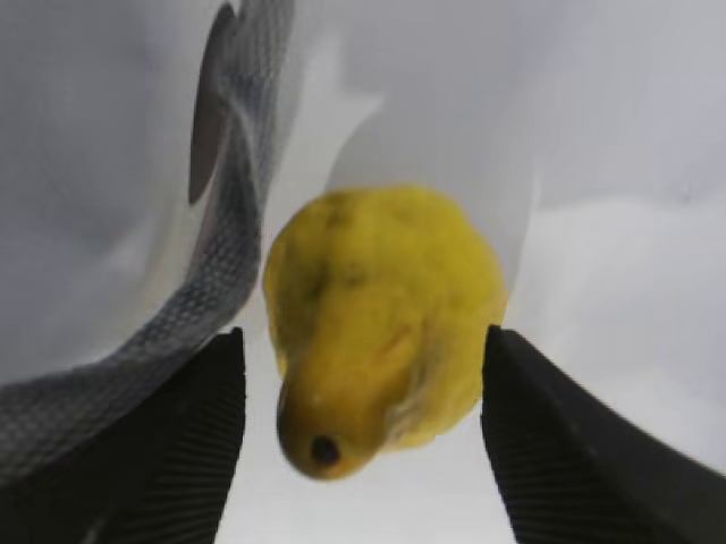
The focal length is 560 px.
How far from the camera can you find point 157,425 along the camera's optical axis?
0.267 feet

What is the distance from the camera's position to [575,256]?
0.185 metres

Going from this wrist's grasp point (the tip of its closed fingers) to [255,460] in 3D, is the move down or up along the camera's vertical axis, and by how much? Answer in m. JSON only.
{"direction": "down", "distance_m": 0.050}

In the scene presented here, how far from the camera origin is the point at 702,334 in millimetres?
179

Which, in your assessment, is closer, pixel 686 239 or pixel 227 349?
pixel 227 349

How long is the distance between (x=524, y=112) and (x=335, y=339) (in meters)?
0.114

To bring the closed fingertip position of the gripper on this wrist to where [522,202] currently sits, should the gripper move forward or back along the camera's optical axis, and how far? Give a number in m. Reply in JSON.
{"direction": "forward", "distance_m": 0.067}

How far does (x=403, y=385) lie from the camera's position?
120 mm

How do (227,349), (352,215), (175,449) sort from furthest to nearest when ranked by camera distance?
(352,215), (227,349), (175,449)

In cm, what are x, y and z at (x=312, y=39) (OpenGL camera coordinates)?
(-1.8, 7.2, -19.1)

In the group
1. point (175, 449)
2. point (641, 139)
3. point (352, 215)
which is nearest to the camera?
point (175, 449)

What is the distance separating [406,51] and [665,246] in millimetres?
108

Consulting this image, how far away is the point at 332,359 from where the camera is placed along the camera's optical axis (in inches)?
4.52

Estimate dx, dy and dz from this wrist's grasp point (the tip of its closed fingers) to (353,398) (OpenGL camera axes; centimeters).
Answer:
(-0.1, -0.4, 1.1)

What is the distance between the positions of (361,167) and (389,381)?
0.322ft

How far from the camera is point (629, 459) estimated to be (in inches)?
2.86

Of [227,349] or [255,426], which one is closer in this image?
[227,349]

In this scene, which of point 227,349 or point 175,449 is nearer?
point 175,449

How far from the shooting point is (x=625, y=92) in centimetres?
18.4

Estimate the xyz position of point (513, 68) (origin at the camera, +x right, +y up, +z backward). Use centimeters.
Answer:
(5.0, 6.2, -19.0)

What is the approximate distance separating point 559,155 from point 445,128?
3.9cm

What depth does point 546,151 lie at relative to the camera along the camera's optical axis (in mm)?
187

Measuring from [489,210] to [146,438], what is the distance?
139mm

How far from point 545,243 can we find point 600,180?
0.027m

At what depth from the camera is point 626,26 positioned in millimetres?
184

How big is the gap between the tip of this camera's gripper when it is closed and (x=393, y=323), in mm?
12

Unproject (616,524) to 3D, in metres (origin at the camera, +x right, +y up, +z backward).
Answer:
(0.028, -0.031, -0.063)
